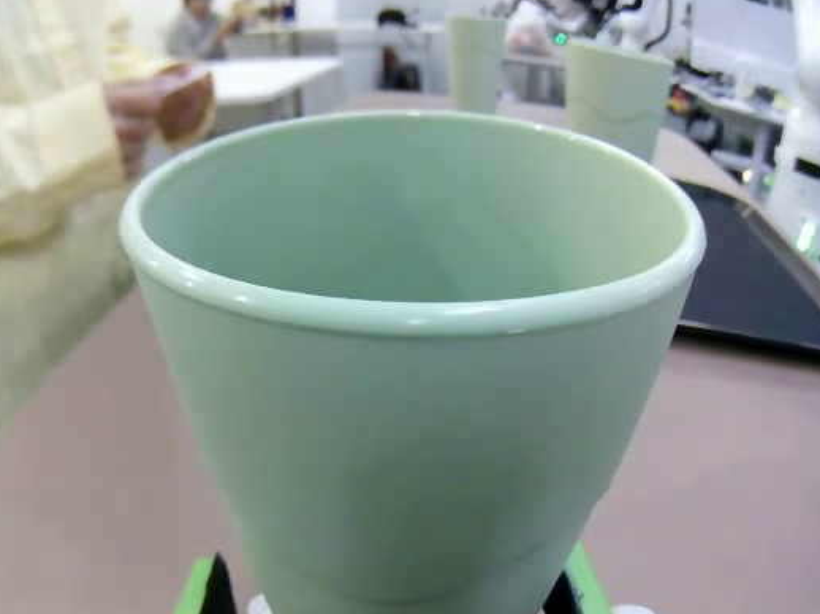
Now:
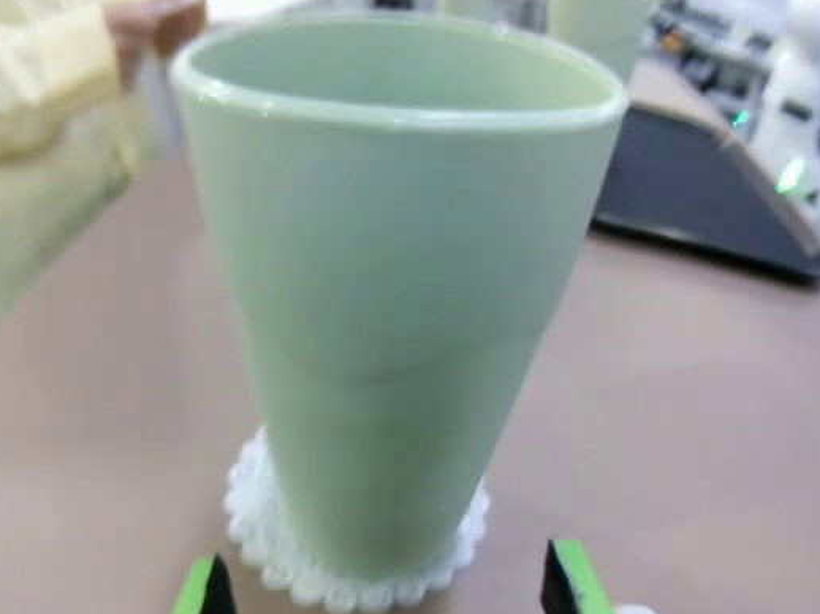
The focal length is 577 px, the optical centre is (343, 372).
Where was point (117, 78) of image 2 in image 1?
[120, 163]
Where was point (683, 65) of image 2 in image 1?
[688, 127]
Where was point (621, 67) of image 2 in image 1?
[644, 144]
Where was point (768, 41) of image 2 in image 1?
[771, 95]
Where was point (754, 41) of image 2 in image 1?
[757, 96]
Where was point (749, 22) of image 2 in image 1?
[752, 77]
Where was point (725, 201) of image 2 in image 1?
[752, 280]
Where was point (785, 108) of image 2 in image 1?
[798, 166]
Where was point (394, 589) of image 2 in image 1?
out of view
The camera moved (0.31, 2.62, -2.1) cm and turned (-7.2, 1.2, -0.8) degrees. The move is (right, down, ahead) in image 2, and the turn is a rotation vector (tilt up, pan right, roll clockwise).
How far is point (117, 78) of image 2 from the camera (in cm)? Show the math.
Match in image 1: (120, 163)
Lens distortion: too large to triangulate
Depth ≈ 41.3 cm
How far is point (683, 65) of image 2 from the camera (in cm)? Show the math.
Match in image 1: (688, 127)
Lens distortion: too large to triangulate
Depth ≈ 167.6 cm
